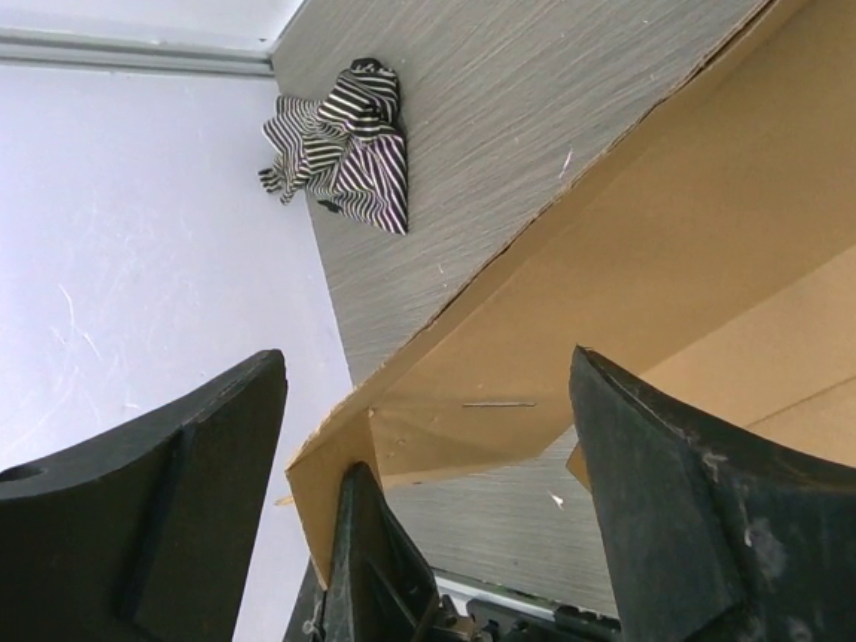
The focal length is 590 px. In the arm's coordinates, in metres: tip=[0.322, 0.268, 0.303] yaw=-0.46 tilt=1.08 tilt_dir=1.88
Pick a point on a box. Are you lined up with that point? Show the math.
Box: at (788, 283)
Spot straight below the gripper: (815, 268)
Gap right in the picture ≈ -0.013 m
Gap up in the picture ≈ -0.010 m
Picture right, in the arm's axes = (cos(yaw), sin(yaw)) = (cos(-0.46), sin(-0.46)) = (0.896, -0.444)
Picture up, in the arm's axes = (-sin(yaw), cos(yaw)) = (0.444, 0.896)
Move = gap right × picture right + gap up × picture up = -0.013 × (0.896, -0.444) + (-0.010) × (0.444, 0.896) = (-0.016, -0.003) m
New position = tip + move = (0.322, 0.268) + (-0.016, -0.003) = (0.306, 0.265) m
Length of the move = √((-0.016)² + (-0.003)²) = 0.016 m
Lined up (within 0.02 m)? 0.016 < 0.02, so yes
